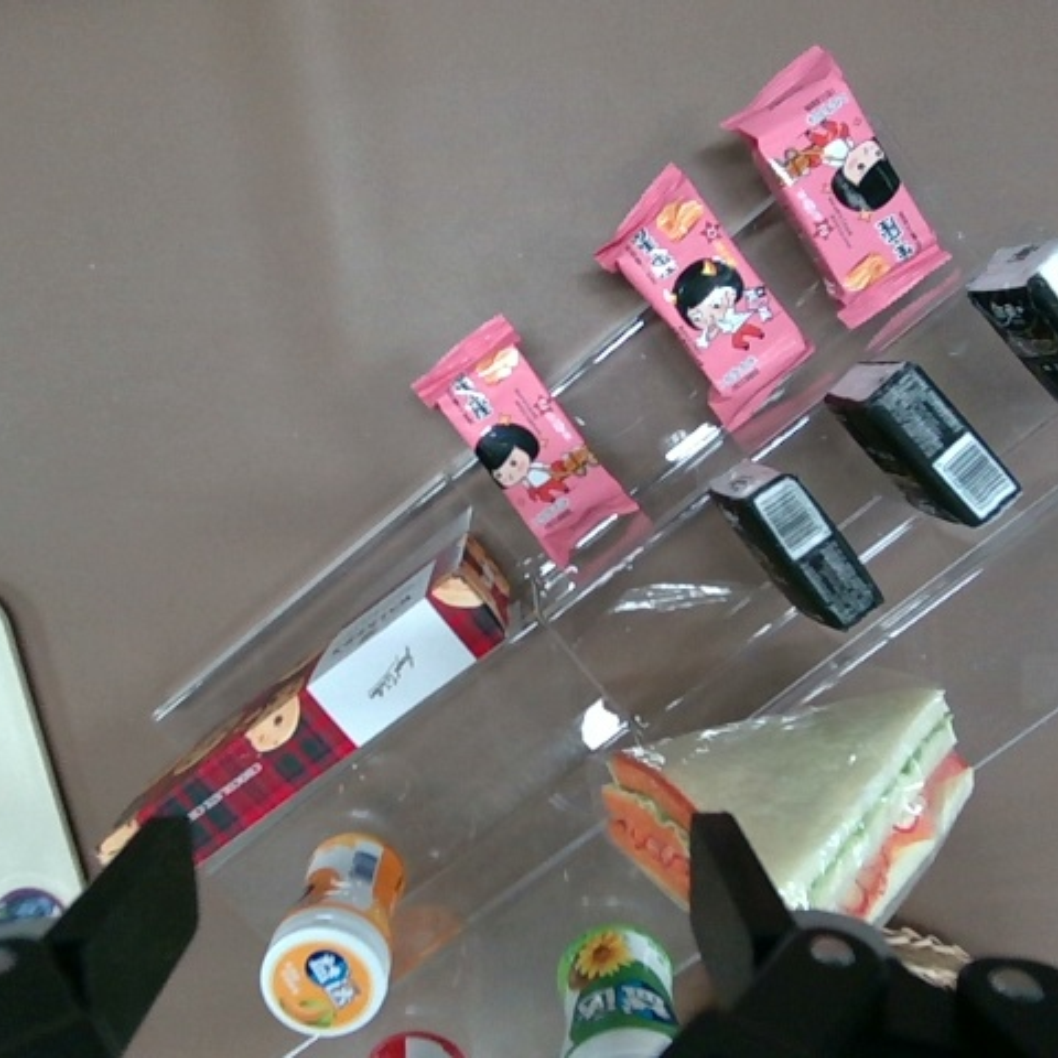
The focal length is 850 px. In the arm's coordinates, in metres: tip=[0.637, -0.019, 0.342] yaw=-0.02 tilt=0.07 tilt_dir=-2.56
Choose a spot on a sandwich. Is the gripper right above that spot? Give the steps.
Sandwich: pixel (803, 799)
Where the gripper would land: (522, 522)
Offset right in the image ≈ 0.105 m
Offset up in the image ≈ -0.064 m
Image right, in the arm's axes = (cos(yaw), sin(yaw)) = (cos(-0.02), sin(-0.02)) = (1.000, -0.020)
Image up, in the arm's axes = (-sin(yaw), cos(yaw)) = (0.020, 1.000)
Move = offset right · image right + offset up · image up = 0.105 · (1.000, -0.020) + (-0.064) · (0.020, 1.000) = (0.104, -0.066) m
Goal = tip + move = (0.637, -0.019) + (0.104, -0.066) = (0.741, -0.085) m
Length of the move = √(0.104² + (-0.066)²) = 0.123 m
Lined up (within 0.02 m)? 0.123 ≥ 0.02, so no
